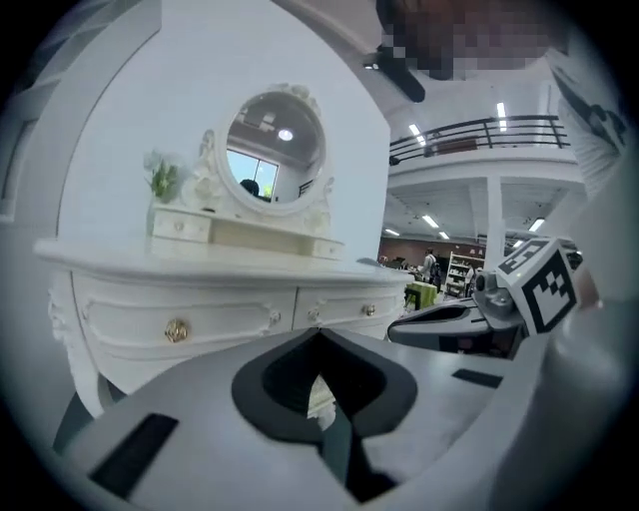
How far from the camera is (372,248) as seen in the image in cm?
111.8

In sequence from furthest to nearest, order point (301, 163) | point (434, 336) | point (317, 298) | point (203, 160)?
1. point (301, 163)
2. point (203, 160)
3. point (317, 298)
4. point (434, 336)

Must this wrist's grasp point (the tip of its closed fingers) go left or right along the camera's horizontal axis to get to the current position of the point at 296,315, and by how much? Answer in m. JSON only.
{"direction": "left", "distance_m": 0.051}

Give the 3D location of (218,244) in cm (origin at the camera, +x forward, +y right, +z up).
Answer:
(45.7, -33.6, 4.1)

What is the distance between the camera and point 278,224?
63.8cm

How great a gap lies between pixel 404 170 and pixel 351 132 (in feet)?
8.20

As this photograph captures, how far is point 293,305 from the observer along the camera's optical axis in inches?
10.92

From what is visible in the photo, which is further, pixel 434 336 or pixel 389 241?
pixel 389 241

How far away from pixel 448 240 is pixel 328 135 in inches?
254.78

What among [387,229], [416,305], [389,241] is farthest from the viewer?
[389,241]

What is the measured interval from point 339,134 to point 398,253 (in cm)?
586.9

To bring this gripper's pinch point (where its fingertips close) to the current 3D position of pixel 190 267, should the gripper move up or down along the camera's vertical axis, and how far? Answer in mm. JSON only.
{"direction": "up", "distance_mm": 38}

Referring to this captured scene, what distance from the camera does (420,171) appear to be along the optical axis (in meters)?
2.34

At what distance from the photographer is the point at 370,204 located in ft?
3.34

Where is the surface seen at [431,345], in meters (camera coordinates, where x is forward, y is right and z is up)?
(0.115, 0.112, -0.088)

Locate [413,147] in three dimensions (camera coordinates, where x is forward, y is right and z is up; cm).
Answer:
(268.1, 219.3, 249.7)

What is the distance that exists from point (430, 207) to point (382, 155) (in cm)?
358.8

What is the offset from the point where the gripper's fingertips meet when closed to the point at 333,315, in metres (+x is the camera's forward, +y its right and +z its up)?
(0.224, 0.029, -0.084)

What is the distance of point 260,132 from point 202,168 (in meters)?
0.31

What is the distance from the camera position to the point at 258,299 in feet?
0.77

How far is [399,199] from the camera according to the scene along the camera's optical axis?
3.63 meters

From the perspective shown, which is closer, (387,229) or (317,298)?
(317,298)

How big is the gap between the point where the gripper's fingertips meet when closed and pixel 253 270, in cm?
15.7

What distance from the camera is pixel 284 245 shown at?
23.77 inches

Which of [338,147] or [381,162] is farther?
[381,162]

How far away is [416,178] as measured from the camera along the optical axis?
2423 mm

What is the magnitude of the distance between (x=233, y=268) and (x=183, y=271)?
6.8 cm
